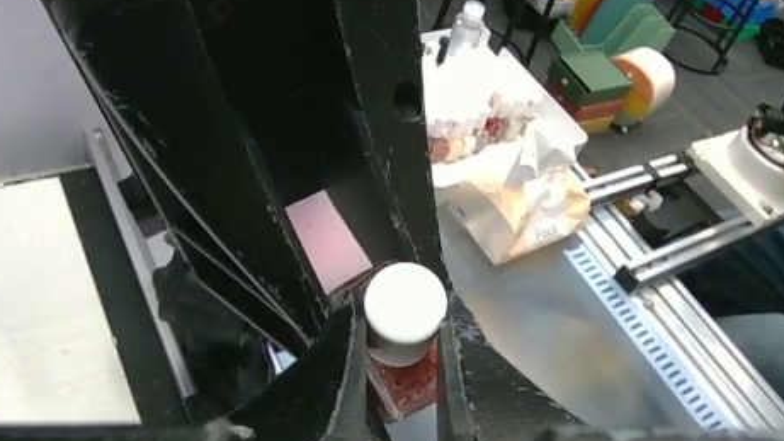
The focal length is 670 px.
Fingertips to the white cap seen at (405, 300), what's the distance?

roughly 1.8 centimeters

